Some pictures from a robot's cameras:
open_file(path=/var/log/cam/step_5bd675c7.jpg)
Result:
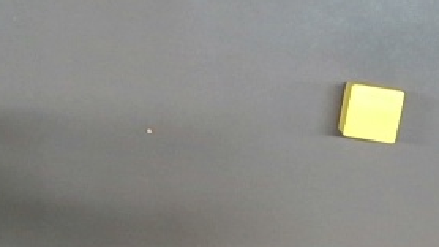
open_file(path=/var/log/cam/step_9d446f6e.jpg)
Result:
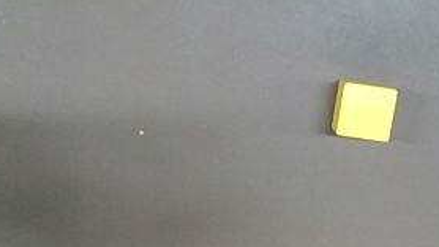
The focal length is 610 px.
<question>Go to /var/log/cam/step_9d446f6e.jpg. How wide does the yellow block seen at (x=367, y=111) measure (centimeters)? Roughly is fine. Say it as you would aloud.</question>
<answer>Six centimetres.</answer>
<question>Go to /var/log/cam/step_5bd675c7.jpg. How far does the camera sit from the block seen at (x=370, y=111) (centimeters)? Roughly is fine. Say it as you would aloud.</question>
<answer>Fifty-seven centimetres.</answer>
